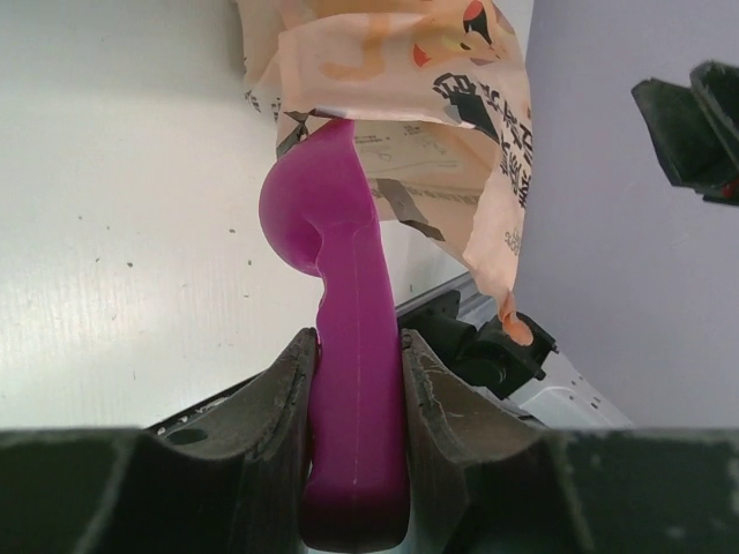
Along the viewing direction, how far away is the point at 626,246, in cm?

73.8 cm

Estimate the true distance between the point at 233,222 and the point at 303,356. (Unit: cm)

24.6 cm

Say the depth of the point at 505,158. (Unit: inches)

12.1 in

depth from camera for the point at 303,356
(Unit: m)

0.117 m

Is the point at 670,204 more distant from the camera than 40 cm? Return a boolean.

True

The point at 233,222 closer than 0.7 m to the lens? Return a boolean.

True

